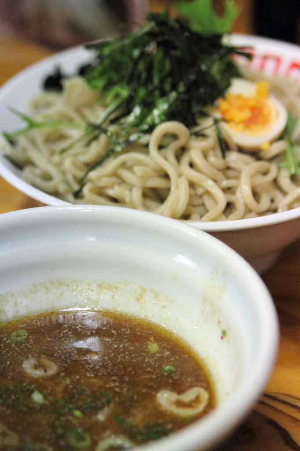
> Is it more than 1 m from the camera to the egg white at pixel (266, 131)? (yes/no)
No
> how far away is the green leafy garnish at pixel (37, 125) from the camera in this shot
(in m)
0.476 m
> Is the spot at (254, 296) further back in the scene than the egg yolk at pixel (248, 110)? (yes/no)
No
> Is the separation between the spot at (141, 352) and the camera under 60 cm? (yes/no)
Yes
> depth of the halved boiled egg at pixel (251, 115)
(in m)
0.446 m
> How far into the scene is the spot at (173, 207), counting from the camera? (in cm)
40.8 cm
